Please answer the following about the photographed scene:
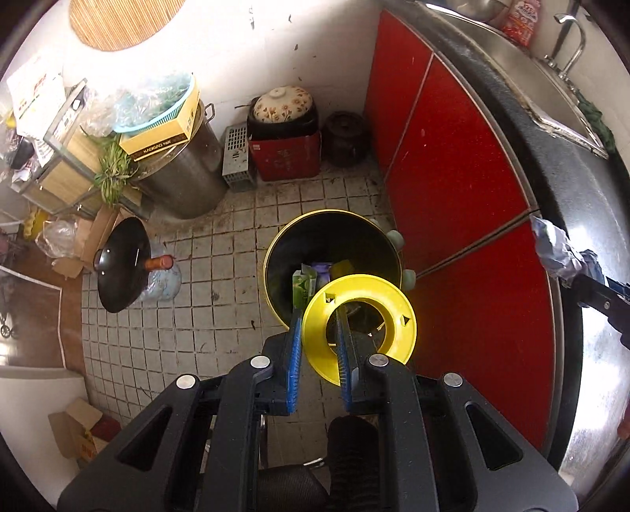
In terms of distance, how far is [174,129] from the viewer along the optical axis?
0.567 metres

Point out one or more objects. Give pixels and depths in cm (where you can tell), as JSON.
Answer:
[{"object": "black wok", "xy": [121, 263], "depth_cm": 64.6}, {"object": "yellow plastic spool", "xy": [361, 326]}, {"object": "large steel pot", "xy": [185, 177], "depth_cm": 75.5}, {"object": "tiled floor", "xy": [157, 335], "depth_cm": 86.2}, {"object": "red box", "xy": [286, 155], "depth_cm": 86.7}, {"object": "green carton", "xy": [303, 284]}]

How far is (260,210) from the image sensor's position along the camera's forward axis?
39.45 inches

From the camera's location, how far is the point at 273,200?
1.012 meters

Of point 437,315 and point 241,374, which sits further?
point 437,315

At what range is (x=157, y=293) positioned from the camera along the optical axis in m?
0.767

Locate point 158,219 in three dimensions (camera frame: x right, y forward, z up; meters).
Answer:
(-0.785, 1.016, 0.180)

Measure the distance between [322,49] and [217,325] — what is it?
1130 mm

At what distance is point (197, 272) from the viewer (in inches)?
36.85

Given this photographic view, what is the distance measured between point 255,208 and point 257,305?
16.25 inches

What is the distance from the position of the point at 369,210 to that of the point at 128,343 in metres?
1.285

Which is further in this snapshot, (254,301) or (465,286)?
(254,301)

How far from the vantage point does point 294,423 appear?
2.494ft

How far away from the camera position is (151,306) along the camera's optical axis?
35.34 inches

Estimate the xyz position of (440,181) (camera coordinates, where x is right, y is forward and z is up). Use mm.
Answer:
(282, 478, 168)

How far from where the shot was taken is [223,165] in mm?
900

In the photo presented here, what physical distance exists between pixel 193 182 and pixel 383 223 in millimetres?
773
